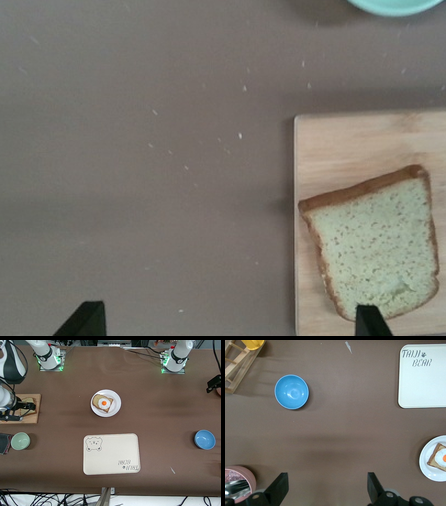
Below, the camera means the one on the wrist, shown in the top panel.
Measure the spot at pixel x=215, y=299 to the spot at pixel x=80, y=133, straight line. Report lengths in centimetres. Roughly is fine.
About 20 cm apart.
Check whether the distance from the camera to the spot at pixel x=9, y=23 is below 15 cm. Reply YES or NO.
NO
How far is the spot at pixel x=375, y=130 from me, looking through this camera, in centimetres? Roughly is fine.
Estimated at 35 cm.
